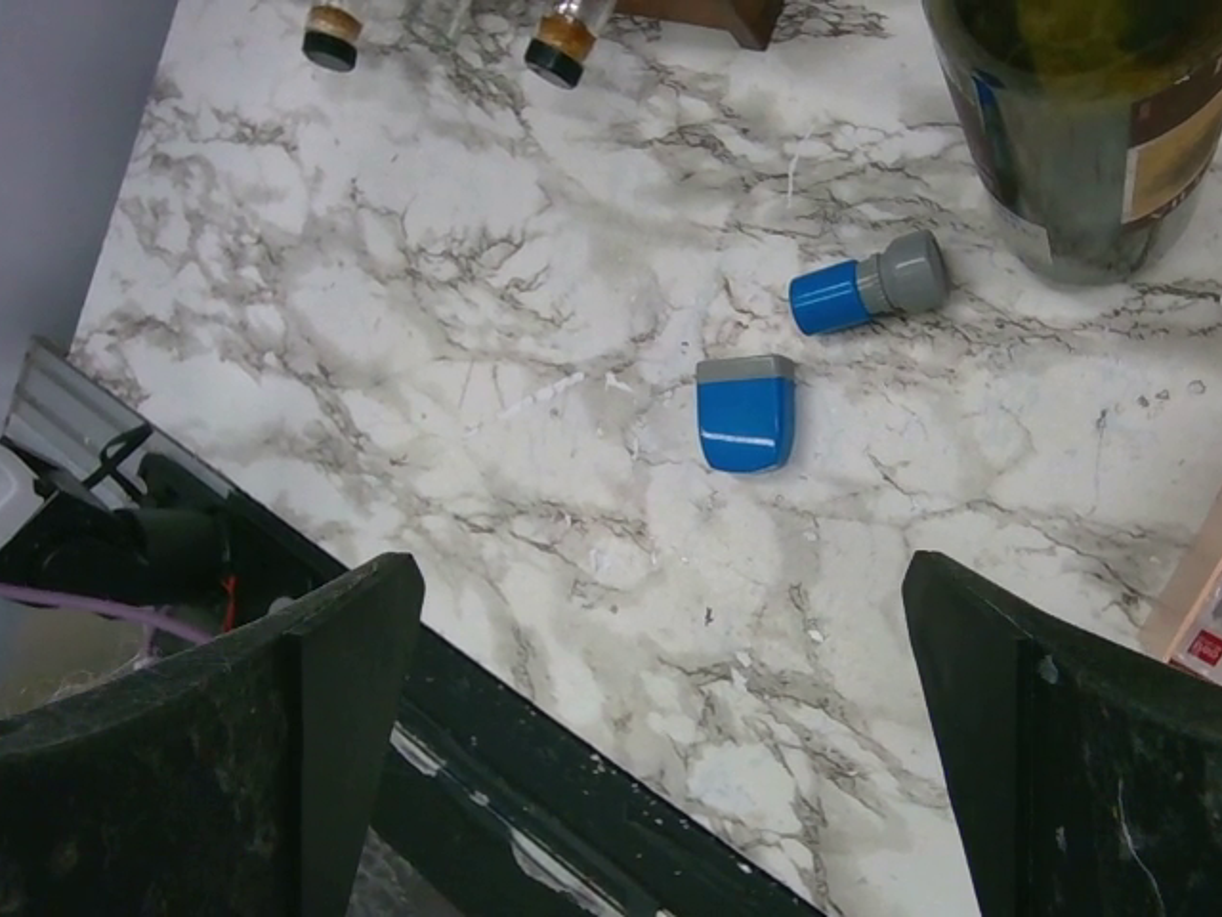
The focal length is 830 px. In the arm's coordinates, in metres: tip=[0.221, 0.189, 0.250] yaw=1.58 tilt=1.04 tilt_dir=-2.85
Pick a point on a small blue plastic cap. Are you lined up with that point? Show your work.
Small blue plastic cap: at (827, 304)
Spot straight below the gripper: (920, 555)
Gap right in the picture ≈ -0.030 m
Gap up in the picture ≈ 0.108 m
Picture right, in the arm's axes = (cos(yaw), sin(yaw)) = (cos(1.58), sin(1.58)) = (-0.009, 1.000)
Picture up, in the arm's axes = (-sin(yaw), cos(yaw)) = (-1.000, -0.009)
Move = gap right · picture right + gap up · picture up = -0.030 · (-0.009, 1.000) + 0.108 · (-1.000, -0.009) = (-0.108, -0.031) m
New position = tip + move = (0.221, 0.189) + (-0.108, -0.031) = (0.113, 0.158) m
Length of the move = √((-0.108)² + (-0.031)²) = 0.112 m
Lined up (within 0.02 m)? 0.112 ≥ 0.02, so no
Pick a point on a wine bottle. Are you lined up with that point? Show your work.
Wine bottle: at (1091, 81)
Spot straight below the gripper: (920, 555)
Gap right in the picture ≈ 0.075 m
Gap up in the picture ≈ 0.104 m
Picture right, in the arm's axes = (cos(yaw), sin(yaw)) = (cos(1.58), sin(1.58)) = (-0.009, 1.000)
Picture up, in the arm's axes = (-sin(yaw), cos(yaw)) = (-1.000, -0.009)
Move = gap right · picture right + gap up · picture up = 0.075 · (-0.009, 1.000) + 0.104 · (-1.000, -0.009) = (-0.105, 0.074) m
New position = tip + move = (0.221, 0.189) + (-0.105, 0.074) = (0.116, 0.263) m
Length of the move = √((-0.105)² + 0.074²) = 0.128 m
Lined up (within 0.02 m)? 0.128 ≥ 0.02, so no
